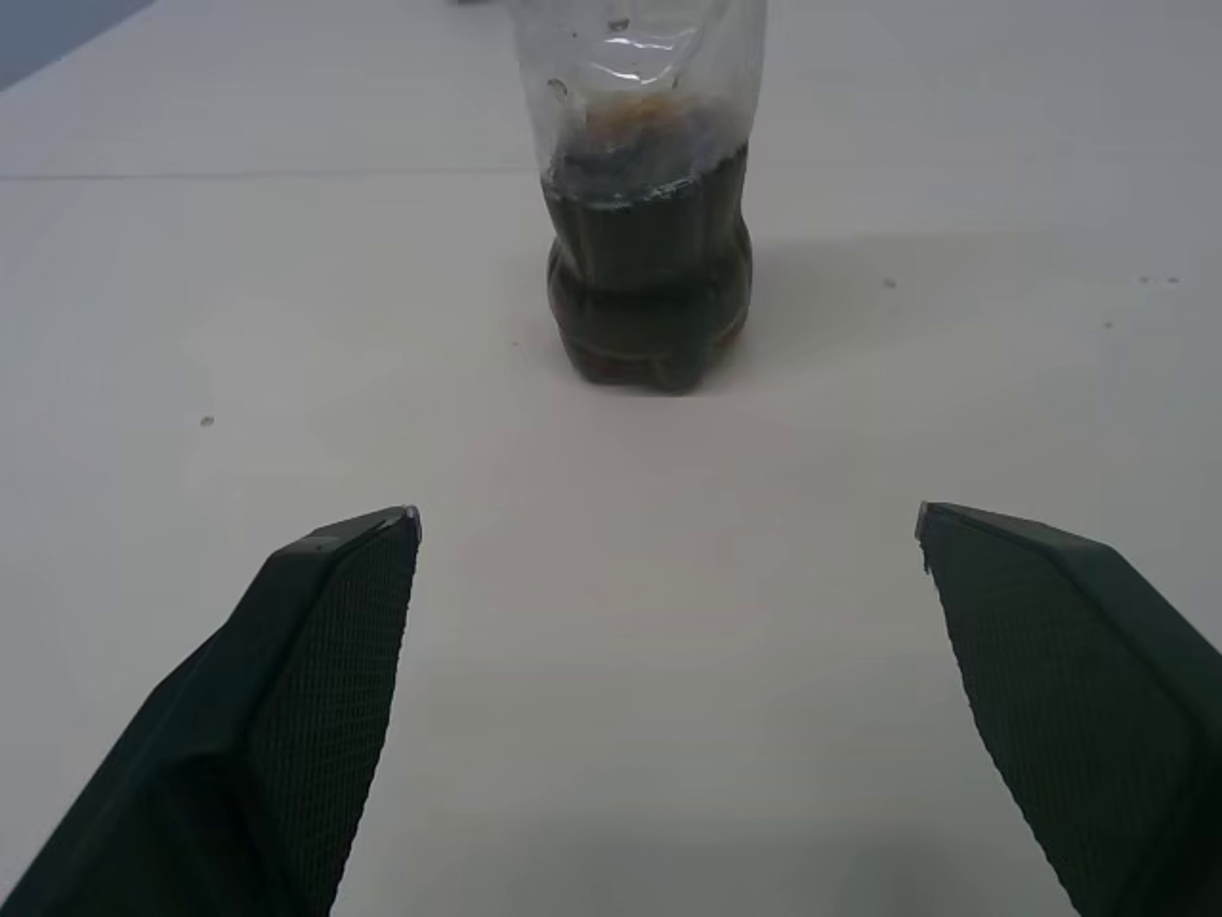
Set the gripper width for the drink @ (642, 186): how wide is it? About 5.5 cm.
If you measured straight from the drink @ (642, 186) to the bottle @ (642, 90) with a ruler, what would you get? About 2.1 cm.
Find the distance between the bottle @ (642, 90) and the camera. About 16.6 cm.
